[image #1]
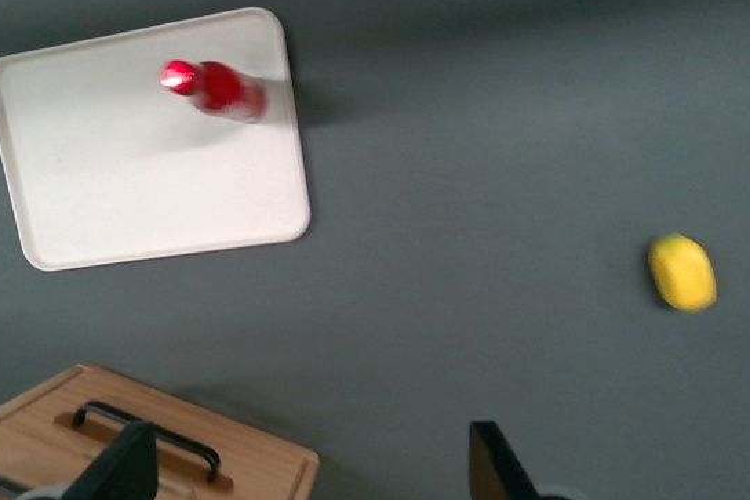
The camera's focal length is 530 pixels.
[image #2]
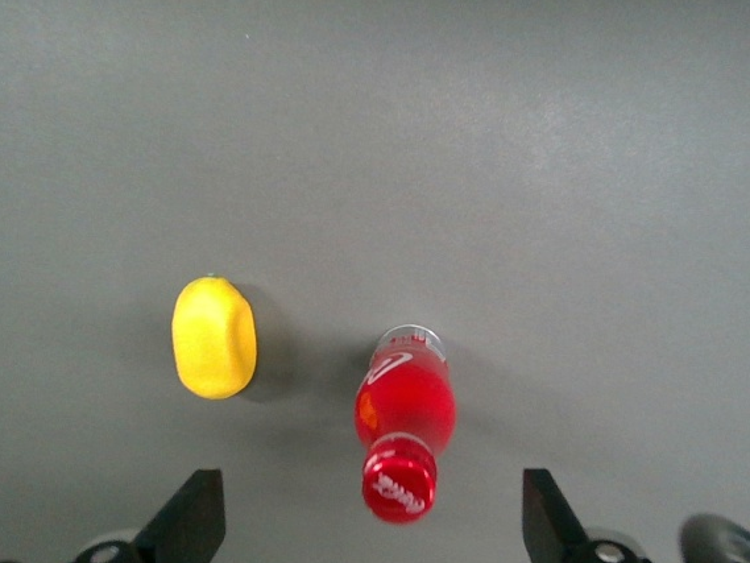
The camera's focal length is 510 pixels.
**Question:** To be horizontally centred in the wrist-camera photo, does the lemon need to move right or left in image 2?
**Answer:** right

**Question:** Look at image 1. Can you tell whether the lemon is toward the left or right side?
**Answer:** right

